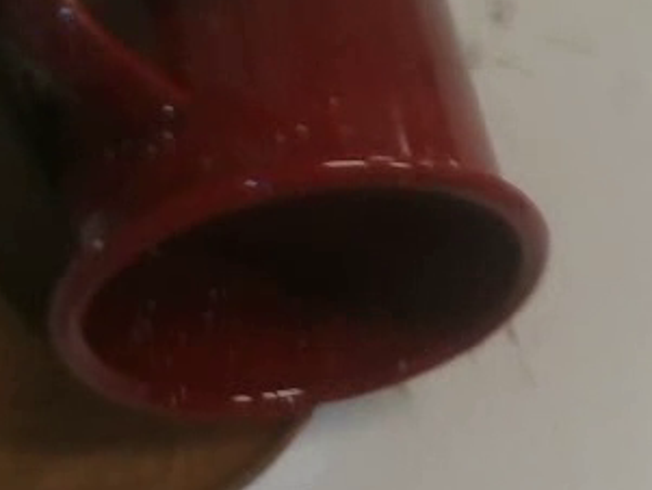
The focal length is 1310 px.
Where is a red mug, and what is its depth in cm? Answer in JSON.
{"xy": [304, 230], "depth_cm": 32.1}
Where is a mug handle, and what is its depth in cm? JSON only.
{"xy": [44, 22], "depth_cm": 21.0}
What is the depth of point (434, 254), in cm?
30.1
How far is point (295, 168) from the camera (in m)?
0.23
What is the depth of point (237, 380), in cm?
30.7
